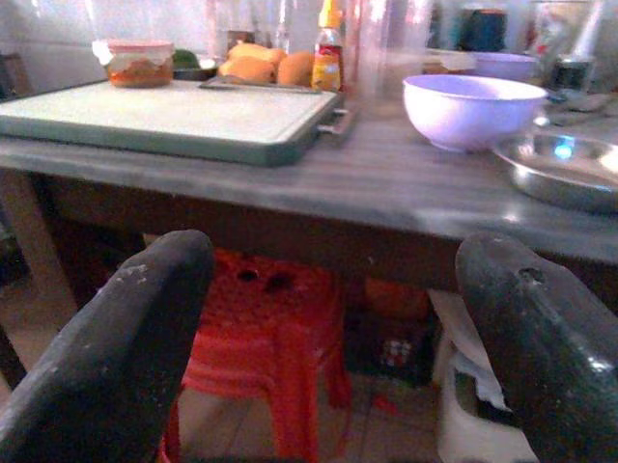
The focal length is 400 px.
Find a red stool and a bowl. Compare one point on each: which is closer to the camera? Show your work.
Red stool: pixel (271, 328), depth ~ 57.5 cm
Bowl: pixel (464, 113), depth ~ 38.0 cm
Compare the depths: 38.0 < 57.5
Closer to the camera: bowl
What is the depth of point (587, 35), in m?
0.68
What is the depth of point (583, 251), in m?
0.28
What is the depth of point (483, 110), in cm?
37.5
